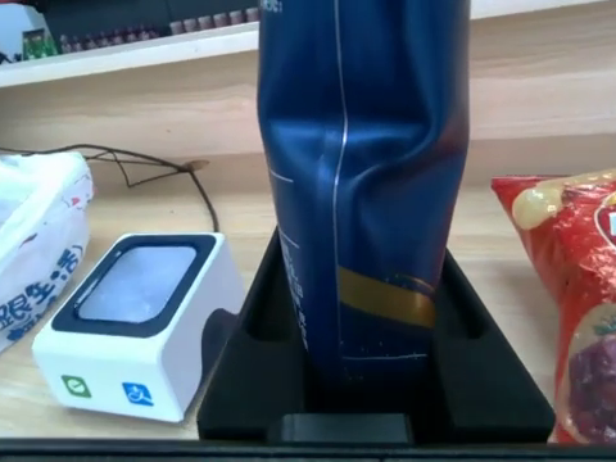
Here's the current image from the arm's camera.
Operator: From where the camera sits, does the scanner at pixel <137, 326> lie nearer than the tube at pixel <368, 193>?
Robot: No
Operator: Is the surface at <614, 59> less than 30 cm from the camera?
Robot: No
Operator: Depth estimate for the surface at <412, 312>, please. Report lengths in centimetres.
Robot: 7.2
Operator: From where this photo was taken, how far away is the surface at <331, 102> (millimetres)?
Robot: 57
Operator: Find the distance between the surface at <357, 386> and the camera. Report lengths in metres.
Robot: 0.080
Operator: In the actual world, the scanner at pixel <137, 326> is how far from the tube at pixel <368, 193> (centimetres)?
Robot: 23.0
